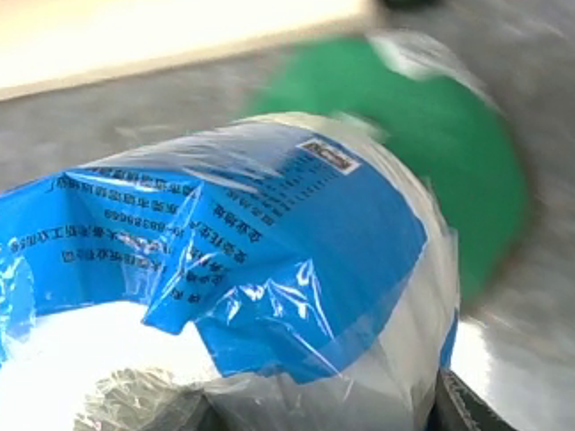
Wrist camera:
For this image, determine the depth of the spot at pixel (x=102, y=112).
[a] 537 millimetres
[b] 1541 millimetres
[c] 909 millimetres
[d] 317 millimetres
a
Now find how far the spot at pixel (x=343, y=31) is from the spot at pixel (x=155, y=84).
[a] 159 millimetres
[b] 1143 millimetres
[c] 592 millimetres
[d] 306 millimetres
a
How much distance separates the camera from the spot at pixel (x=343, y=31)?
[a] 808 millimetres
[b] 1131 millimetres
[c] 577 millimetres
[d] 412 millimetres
d
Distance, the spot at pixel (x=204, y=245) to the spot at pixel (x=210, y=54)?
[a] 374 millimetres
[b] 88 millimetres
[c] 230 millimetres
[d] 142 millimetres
a
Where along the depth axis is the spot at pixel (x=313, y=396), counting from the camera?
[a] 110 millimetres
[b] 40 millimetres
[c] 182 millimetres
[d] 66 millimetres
a
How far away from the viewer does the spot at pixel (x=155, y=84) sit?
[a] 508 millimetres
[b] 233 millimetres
a
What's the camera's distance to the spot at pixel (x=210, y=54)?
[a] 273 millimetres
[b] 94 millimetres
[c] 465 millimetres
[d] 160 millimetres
c
